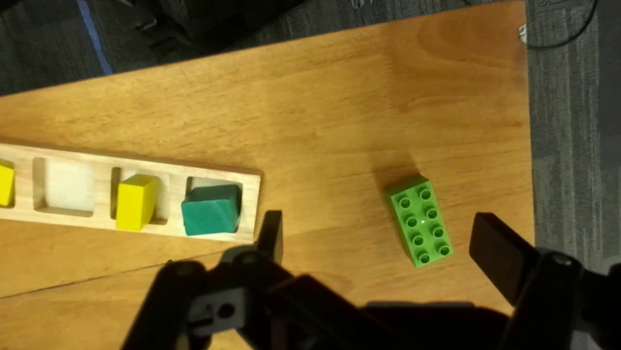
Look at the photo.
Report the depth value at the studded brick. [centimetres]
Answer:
roughly 26.5 cm
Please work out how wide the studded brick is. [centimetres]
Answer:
roughly 3.1 cm
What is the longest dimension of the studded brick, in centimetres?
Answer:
roughly 6.6 cm
